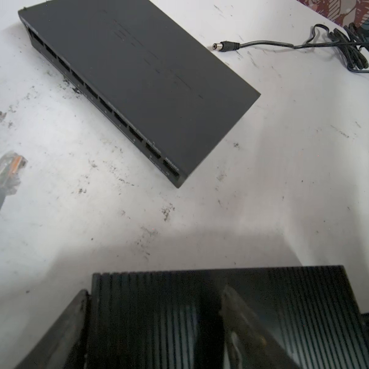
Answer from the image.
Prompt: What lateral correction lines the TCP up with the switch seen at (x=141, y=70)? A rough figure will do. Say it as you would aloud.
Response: Left seven millimetres.

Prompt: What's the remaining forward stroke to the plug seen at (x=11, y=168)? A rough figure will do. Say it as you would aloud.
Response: Forty-five millimetres.

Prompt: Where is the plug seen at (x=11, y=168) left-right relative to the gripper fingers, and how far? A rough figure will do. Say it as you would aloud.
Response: Left seventy-nine millimetres.

